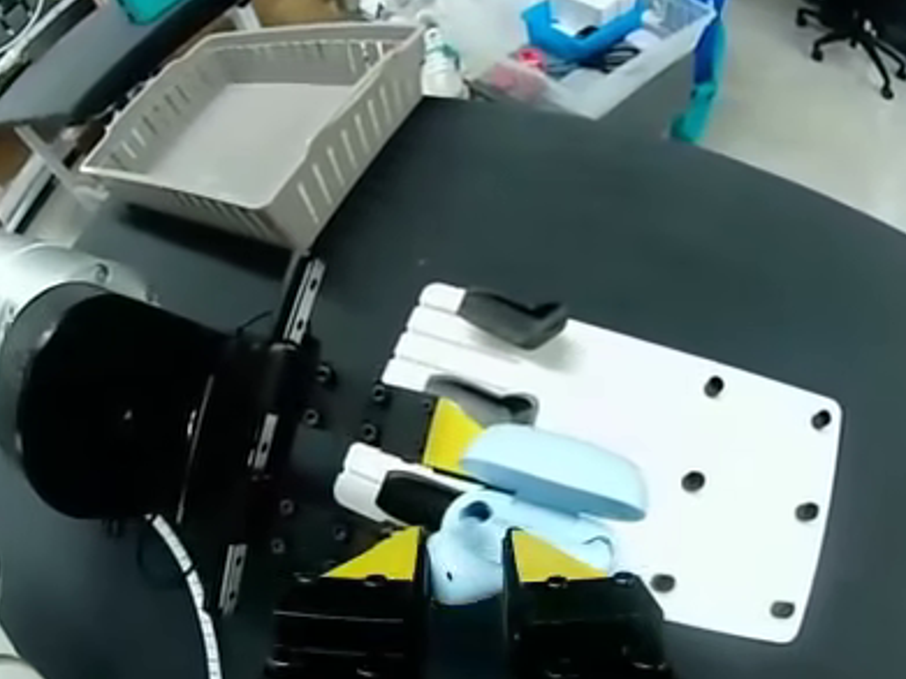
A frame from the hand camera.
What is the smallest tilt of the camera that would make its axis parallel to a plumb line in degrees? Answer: 28
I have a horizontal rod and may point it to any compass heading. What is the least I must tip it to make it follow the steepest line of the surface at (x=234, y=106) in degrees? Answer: 3
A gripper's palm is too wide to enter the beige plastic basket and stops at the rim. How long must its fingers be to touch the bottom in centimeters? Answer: 7.8
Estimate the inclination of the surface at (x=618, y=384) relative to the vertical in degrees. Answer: 89
